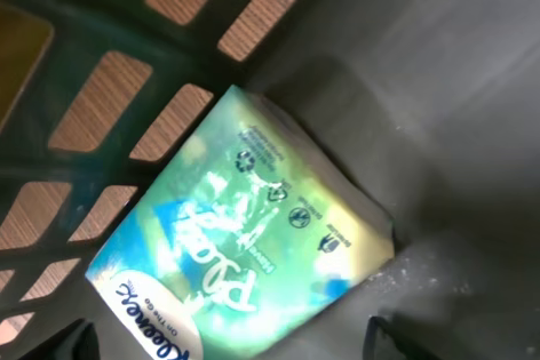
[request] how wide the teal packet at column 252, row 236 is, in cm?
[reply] about 5.0 cm
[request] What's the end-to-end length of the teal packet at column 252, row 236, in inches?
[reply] about 2.9 in
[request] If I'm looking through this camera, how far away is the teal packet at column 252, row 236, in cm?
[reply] about 8.6 cm
